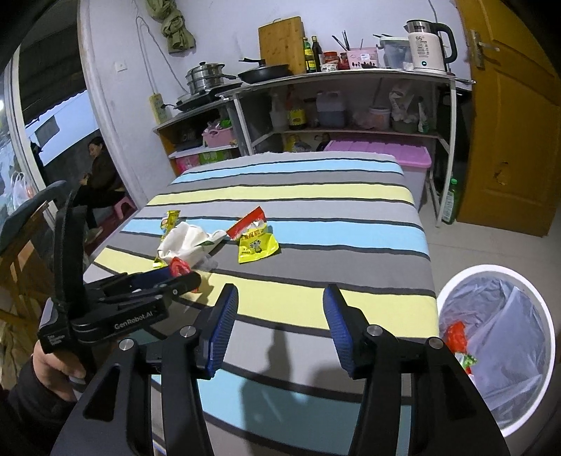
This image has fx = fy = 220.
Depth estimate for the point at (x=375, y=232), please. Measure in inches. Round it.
10 inches

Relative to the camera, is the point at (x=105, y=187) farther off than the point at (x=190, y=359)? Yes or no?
yes

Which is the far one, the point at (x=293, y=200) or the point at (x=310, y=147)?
the point at (x=310, y=147)

